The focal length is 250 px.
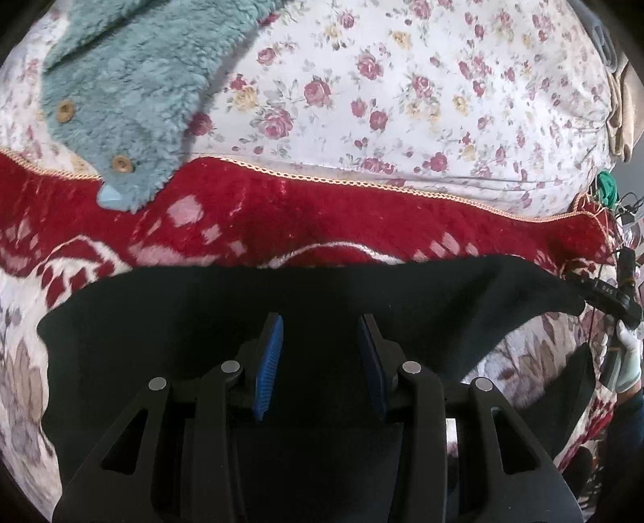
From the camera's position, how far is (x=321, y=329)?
14.9 cm

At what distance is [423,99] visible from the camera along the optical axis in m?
0.21

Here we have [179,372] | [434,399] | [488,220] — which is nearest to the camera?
[434,399]

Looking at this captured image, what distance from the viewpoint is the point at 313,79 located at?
0.612 ft

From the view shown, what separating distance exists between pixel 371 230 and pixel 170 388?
20.4 cm

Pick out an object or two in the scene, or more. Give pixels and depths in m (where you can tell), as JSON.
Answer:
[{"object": "teal fleece jacket", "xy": [133, 81]}, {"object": "black pants", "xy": [169, 322], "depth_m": 0.129}, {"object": "floral sheet", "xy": [403, 81], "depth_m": 0.197}]

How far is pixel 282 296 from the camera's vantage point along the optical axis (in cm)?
15.6

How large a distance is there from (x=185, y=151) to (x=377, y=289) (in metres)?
0.22

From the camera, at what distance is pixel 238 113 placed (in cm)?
19.4

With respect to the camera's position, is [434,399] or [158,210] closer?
[434,399]

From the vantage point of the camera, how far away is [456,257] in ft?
0.77

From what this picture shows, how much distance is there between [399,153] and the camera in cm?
24.5

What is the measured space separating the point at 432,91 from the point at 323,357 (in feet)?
0.93

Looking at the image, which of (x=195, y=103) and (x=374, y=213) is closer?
(x=195, y=103)

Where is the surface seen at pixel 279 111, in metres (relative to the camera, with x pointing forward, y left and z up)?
(0.201, 0.037, 0.143)

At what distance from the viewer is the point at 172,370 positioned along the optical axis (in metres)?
0.12

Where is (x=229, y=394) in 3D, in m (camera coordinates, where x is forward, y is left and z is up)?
(0.067, 0.028, -0.042)

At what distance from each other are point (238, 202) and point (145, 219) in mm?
90
